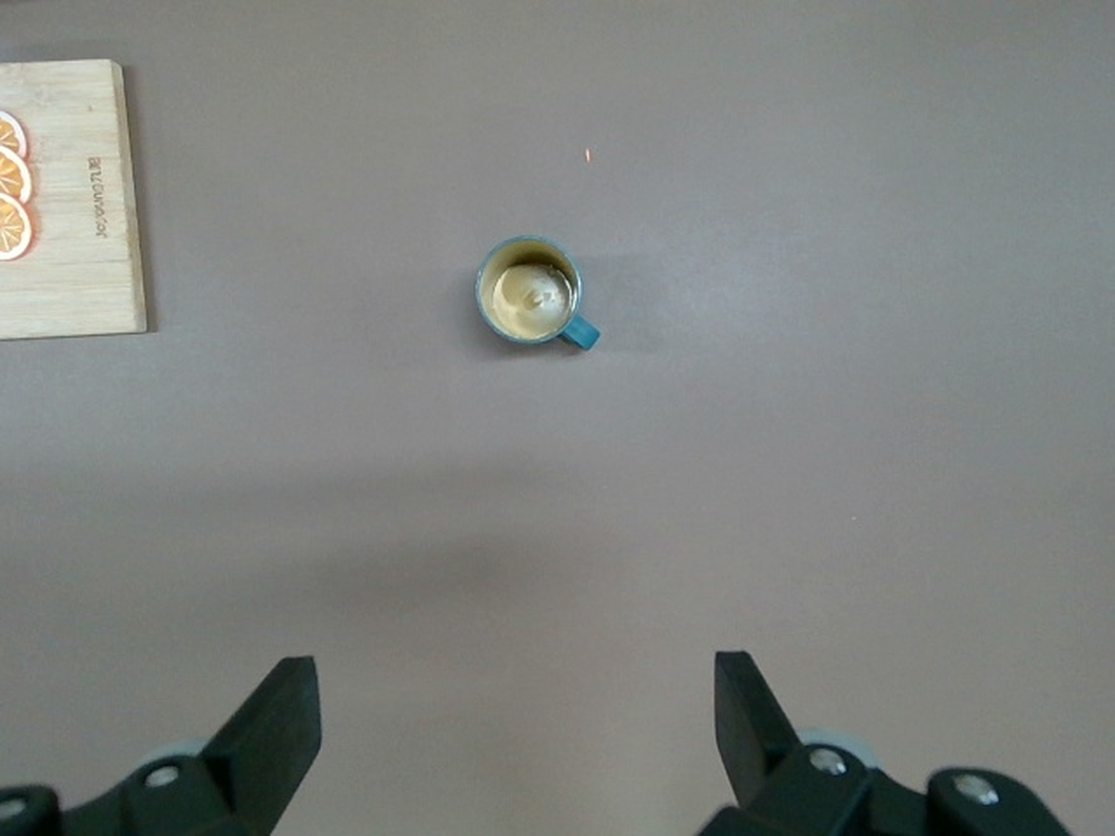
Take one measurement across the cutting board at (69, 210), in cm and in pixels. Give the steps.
True span ~ 23.8 cm
Edge pixels: (65, 61), (73, 334)
Span in pixels = sqrt((73 - 65)**2 + (334 - 61)**2) = 273 px
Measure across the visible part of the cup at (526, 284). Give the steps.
True span ~ 9.4 cm
Edge pixels: (512, 240), (545, 341)
Span in pixels = sqrt((545 - 512)**2 + (341 - 240)**2) = 106 px
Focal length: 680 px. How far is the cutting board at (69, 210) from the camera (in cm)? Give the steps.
Depth = focal length * true span / span in pixels = 680 * 23.8 / 273 = 59.3 cm
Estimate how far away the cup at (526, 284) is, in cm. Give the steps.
Depth = focal length * true span / span in pixels = 680 * 9.4 / 106 = 60.3 cm
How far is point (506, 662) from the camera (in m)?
0.649
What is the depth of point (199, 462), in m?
0.636
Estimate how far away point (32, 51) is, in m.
0.601
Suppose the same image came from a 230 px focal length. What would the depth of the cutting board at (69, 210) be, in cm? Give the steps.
Depth = focal length * true span / span in pixels = 230 * 23.8 / 273 = 20.1 cm
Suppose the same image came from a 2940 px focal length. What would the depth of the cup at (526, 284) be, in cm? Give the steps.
Depth = focal length * true span / span in pixels = 2940 * 9.4 / 106 = 260.7 cm
